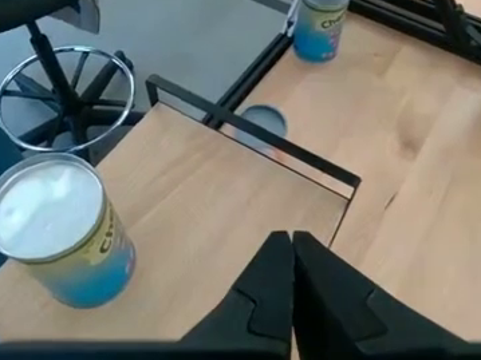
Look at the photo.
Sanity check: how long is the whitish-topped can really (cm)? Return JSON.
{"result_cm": 10.9}
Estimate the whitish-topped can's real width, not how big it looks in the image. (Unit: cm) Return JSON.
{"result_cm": 6.2}
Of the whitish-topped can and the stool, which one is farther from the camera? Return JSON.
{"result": "stool"}
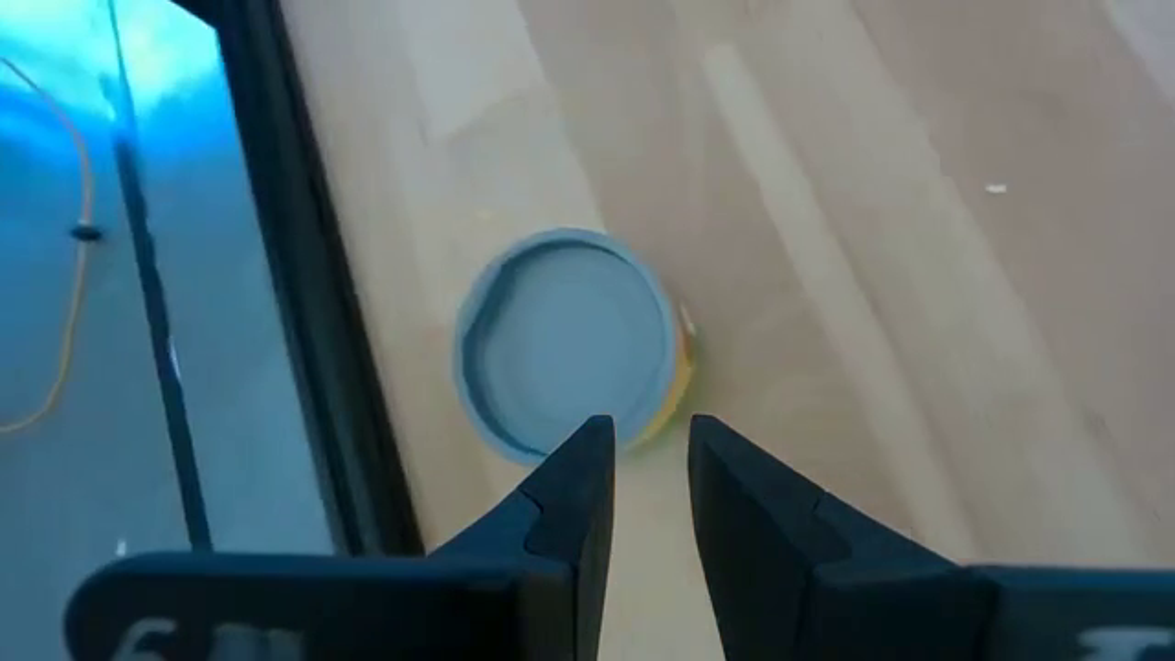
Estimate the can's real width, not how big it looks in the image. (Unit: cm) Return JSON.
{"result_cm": 6.3}
